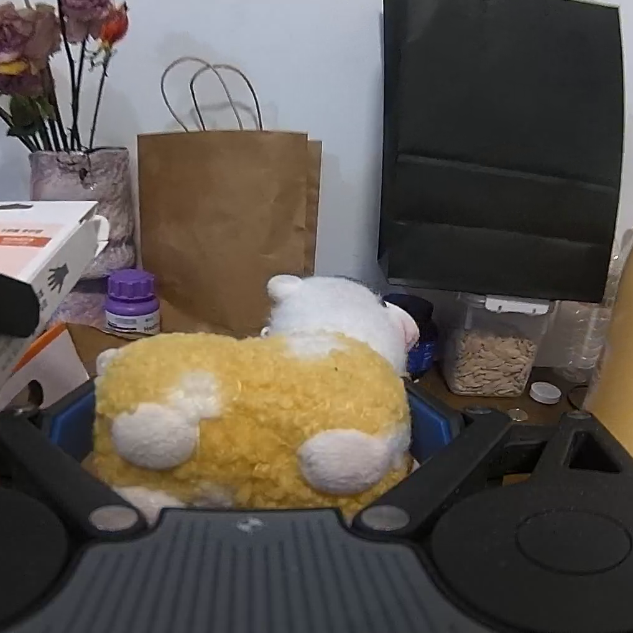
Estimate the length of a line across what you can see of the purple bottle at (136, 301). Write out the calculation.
True size ~ 6.0 cm
Endpoints: (105, 301), (158, 301)
Size in the image = 158 - 105 = 53 px
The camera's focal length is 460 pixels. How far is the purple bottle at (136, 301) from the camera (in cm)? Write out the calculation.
Depth = focal length * true size / size in the image = 460 * 6.0 / 53 = 52.1 cm
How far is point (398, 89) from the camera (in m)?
0.410
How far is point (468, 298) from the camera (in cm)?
43.6
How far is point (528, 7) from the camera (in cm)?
35.2
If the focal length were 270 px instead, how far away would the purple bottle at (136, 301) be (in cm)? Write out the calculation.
Depth = focal length * true size / size in the image = 270 * 6.0 / 53 = 30.6 cm
